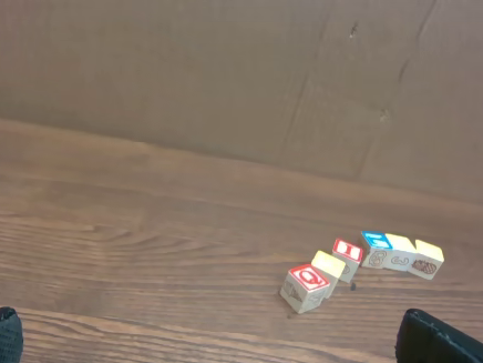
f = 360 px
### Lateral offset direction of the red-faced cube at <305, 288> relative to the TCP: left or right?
Right.

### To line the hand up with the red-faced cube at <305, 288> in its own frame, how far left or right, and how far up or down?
9.1 cm to the right, 14.0 cm down.

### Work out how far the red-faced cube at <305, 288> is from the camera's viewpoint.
32.2 cm.

